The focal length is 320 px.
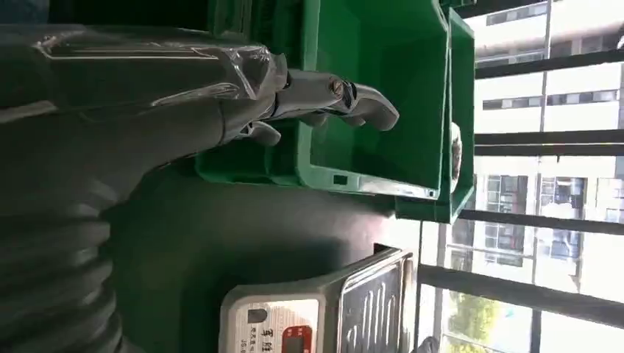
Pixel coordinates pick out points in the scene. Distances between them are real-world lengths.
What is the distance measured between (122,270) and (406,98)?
46.7cm

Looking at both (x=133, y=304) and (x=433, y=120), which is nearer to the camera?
(x=133, y=304)

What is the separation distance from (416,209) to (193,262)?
449 millimetres

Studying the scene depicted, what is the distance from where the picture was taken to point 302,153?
0.202m

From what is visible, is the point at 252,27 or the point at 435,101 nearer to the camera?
the point at 252,27

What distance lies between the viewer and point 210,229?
283mm

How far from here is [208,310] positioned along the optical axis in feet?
0.931

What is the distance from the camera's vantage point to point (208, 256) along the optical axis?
11.13 inches

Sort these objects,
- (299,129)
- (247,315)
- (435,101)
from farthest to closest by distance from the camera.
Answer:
(435,101) > (247,315) > (299,129)

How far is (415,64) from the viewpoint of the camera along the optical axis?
52.1cm

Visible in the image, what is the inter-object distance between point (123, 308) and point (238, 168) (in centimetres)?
12.9

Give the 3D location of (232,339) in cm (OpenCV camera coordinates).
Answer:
(-6.6, 13.6, 26.7)

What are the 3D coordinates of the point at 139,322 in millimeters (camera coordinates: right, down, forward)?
(-127, 107, 235)

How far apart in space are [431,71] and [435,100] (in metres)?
0.047

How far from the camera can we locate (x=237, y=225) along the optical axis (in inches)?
12.18

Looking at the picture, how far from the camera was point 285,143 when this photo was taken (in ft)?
0.665

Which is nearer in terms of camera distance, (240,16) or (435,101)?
(240,16)

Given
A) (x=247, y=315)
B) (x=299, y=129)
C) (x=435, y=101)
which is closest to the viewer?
(x=299, y=129)

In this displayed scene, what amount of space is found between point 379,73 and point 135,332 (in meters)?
0.499

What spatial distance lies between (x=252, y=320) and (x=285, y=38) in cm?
22.6

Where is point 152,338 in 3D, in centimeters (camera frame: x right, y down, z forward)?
(-12.1, 12.3, 24.3)

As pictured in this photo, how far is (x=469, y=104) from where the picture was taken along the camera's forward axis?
73.6cm

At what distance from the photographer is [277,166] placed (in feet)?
0.676
